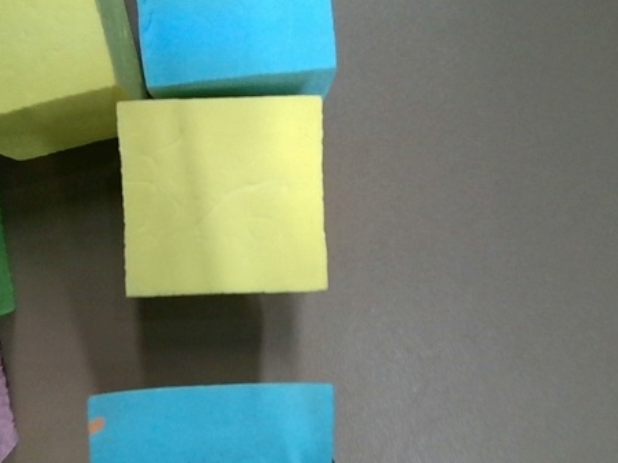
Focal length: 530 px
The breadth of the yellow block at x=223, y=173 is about 6 cm.
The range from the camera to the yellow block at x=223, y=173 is 16 cm.
